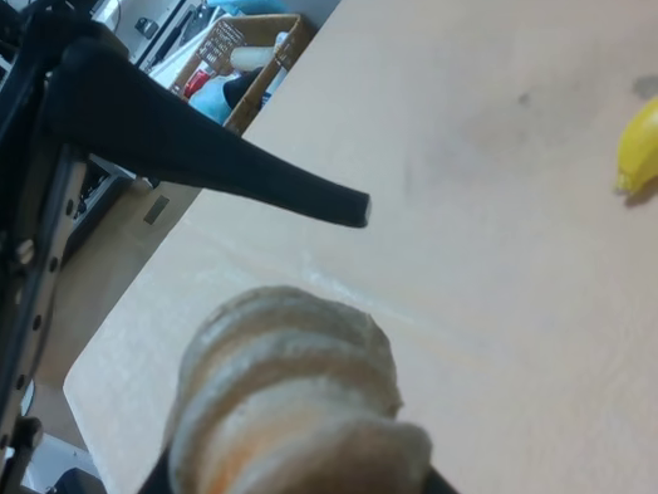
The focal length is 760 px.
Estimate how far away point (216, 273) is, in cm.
66.4
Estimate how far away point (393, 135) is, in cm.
59.3
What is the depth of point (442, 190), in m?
0.519
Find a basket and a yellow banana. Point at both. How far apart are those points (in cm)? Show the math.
Basket: at (227, 48), depth ≈ 146.6 cm
Yellow banana: at (639, 146), depth ≈ 39.1 cm
Offset across the image ≈ 41.4 cm
Depth offset = 146.6 − 39.1 = 107.5 cm
Distance = √(offset across the image² + depth offset²) = √(41.4² + 107.5²) = 115.2 cm
